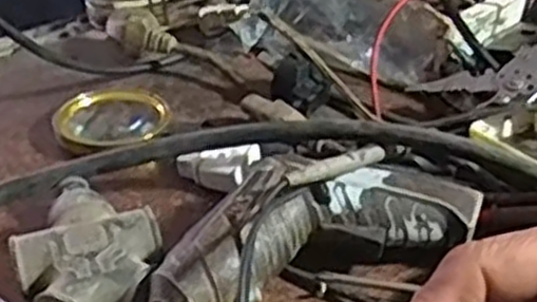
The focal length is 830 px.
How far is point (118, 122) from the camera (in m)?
0.509
